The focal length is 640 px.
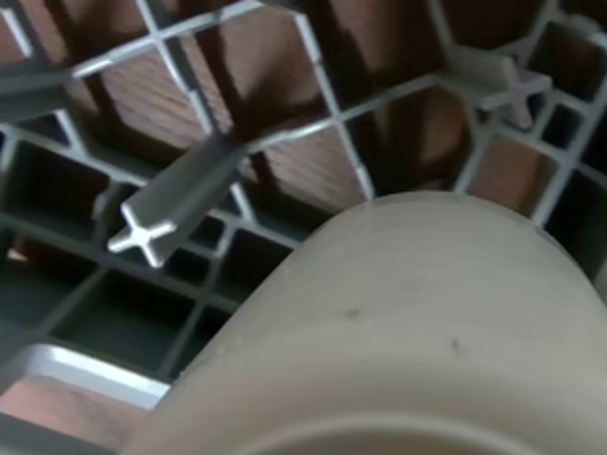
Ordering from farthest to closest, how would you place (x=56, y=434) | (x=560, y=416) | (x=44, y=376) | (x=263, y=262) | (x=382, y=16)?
(x=263, y=262) > (x=382, y=16) > (x=44, y=376) > (x=56, y=434) > (x=560, y=416)

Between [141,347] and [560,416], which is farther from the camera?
[141,347]

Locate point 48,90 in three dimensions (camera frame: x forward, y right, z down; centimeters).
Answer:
(19.0, -6.8, -3.7)

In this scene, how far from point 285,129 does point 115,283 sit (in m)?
0.07

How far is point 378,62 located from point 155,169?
0.254 ft

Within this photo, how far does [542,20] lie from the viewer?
179mm

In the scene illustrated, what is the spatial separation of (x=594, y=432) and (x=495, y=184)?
0.497 ft

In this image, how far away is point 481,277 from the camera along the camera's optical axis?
83 mm

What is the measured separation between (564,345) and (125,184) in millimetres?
160

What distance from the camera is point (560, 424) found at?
0.187 feet

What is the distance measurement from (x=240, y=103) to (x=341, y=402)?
0.513 feet

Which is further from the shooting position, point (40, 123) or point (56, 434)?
point (40, 123)

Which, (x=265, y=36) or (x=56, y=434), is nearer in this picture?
(x=56, y=434)

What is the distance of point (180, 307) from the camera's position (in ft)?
0.68

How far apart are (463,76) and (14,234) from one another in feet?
0.47

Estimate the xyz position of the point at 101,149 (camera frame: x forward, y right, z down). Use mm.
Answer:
(209, -60, -24)

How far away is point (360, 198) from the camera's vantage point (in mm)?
208

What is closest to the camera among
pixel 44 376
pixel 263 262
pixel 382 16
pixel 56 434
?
pixel 56 434

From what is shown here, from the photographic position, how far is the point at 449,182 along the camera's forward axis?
0.20 meters

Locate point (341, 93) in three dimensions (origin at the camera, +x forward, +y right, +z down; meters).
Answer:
(0.195, 0.012, -0.040)

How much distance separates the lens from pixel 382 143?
20.2 centimetres

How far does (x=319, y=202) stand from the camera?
0.692 ft

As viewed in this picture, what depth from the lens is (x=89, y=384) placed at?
0.552 ft
